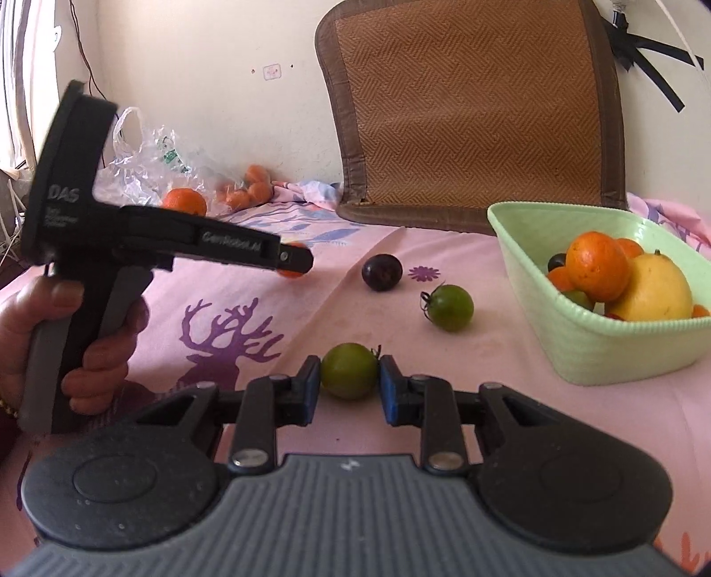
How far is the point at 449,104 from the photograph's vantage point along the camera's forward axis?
356 millimetres

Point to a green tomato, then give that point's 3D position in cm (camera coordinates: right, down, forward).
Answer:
[349,371], at (0.1, 3.6, 13.4)

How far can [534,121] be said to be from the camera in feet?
1.03

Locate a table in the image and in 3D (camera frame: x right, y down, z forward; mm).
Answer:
(489,359), at (79, 42, 170)

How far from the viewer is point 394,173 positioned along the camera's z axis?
44.4 cm

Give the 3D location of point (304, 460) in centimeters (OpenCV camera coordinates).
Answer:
(-0.8, 3.3, 5.6)

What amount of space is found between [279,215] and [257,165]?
0.473ft

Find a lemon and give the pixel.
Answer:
[653,289]

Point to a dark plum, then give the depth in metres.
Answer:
(382, 272), 0.238 metres

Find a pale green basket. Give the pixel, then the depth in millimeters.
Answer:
[591,351], 114 millimeters

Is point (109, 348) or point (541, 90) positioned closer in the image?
point (109, 348)

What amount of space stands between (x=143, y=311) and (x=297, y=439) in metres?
0.11

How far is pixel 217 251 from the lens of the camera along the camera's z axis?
150mm

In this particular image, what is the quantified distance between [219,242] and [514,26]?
39.9 centimetres

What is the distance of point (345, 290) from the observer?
0.24 metres

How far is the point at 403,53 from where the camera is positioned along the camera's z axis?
1.136ft

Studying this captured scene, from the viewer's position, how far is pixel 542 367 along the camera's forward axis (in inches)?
6.15

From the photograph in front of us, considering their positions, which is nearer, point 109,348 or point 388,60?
point 109,348

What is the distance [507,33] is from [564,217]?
9.50 inches

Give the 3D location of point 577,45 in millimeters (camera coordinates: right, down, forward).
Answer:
(269, -279, 236)

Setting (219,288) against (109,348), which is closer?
(109,348)

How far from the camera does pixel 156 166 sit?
493 mm
